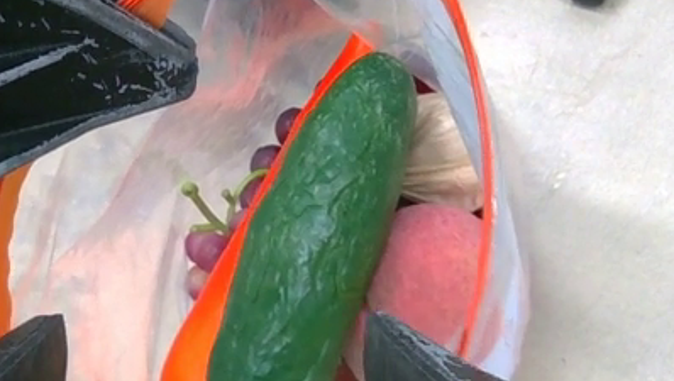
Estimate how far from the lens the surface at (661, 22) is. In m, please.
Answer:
That's 0.380 m.
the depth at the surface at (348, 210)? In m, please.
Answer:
The camera is 0.253 m from the surface at (348, 210).
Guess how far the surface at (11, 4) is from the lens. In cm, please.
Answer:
The camera is 13.4 cm from the surface at (11, 4).
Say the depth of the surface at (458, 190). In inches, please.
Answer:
It's about 11.4 in away.
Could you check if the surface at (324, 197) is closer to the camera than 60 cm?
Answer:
Yes
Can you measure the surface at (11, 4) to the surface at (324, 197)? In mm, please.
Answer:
The distance is about 138 mm.
